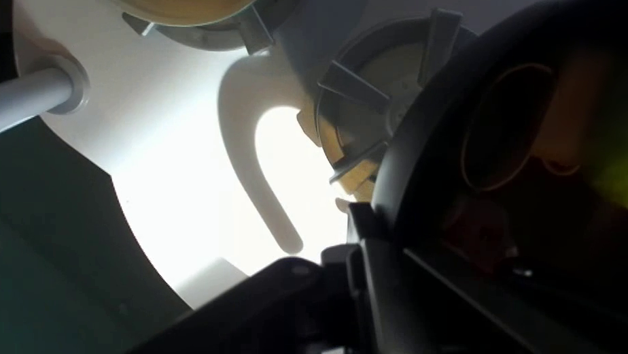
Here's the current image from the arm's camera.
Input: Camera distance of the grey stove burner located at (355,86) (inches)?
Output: About 12.3 inches
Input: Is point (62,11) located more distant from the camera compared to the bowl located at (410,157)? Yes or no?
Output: Yes
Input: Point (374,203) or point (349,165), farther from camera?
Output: Point (349,165)
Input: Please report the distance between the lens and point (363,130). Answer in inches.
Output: About 13.1 inches
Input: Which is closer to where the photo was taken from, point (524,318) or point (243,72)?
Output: Point (524,318)
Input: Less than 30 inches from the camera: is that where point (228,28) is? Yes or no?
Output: Yes
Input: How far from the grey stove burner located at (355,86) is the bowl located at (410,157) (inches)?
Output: About 7.1 inches
